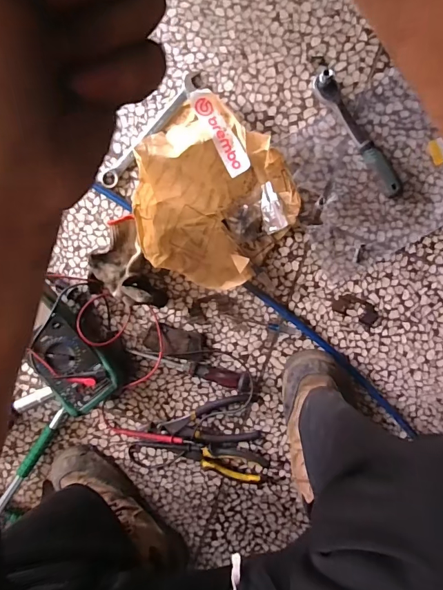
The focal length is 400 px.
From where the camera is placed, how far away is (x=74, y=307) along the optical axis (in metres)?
0.632

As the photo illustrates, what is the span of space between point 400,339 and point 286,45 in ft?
1.548

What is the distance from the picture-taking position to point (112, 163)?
0.609m

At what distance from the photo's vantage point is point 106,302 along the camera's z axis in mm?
628

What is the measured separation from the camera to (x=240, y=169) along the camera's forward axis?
0.561m

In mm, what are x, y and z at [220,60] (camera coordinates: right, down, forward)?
(-1, -342, 589)

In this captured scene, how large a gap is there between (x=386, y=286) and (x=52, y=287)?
517mm

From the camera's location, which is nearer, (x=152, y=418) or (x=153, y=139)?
(x=153, y=139)

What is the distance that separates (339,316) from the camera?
62.6 cm

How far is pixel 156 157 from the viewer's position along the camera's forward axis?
0.530 meters

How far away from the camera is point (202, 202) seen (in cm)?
58.9

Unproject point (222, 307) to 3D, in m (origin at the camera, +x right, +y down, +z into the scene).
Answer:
(0.002, 0.019, 0.627)

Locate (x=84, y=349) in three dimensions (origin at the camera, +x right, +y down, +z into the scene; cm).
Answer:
(-20.2, 8.0, 58.2)

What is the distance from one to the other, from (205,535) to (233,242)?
50.1 cm

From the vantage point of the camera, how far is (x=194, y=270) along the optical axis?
0.578 metres

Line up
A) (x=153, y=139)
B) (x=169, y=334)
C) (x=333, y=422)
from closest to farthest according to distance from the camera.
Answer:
(x=333, y=422)
(x=153, y=139)
(x=169, y=334)

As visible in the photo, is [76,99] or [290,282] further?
[290,282]

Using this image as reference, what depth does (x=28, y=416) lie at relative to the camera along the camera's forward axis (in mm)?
655

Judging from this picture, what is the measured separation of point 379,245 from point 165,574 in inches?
23.61

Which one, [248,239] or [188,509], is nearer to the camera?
[248,239]

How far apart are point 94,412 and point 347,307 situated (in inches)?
17.46

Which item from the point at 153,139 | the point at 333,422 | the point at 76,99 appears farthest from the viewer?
the point at 153,139

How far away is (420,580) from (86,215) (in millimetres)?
588
